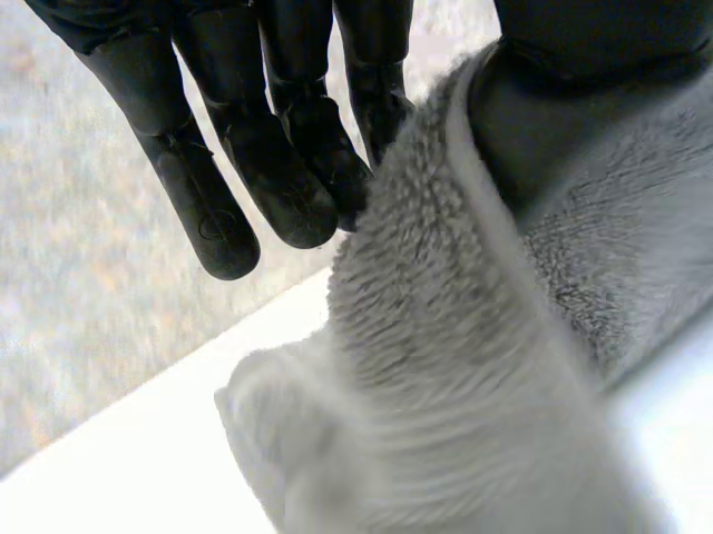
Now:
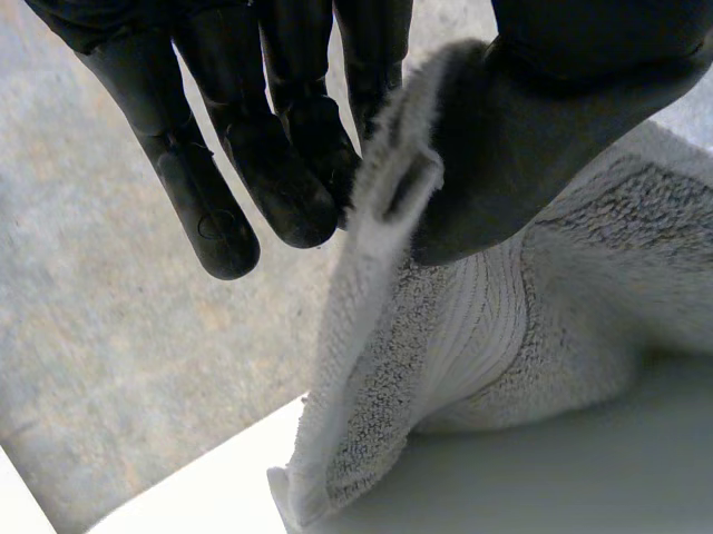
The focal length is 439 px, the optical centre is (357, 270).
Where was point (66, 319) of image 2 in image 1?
out of view
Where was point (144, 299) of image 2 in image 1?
[32, 262]
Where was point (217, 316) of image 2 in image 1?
[114, 276]
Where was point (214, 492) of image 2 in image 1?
[114, 442]
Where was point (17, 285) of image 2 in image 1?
out of view
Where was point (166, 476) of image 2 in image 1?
[74, 429]
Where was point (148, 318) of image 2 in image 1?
[39, 281]
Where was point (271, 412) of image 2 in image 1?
[176, 364]
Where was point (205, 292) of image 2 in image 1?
[99, 252]
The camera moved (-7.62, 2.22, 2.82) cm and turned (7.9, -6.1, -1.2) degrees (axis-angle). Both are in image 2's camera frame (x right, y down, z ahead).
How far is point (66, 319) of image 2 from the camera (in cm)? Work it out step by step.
Match in image 1: out of view, so can't triangulate
Estimated depth ≈ 50.7 cm
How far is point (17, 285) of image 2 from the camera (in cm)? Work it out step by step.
Match in image 1: out of view, so can't triangulate
Estimated depth ≈ 49.2 cm
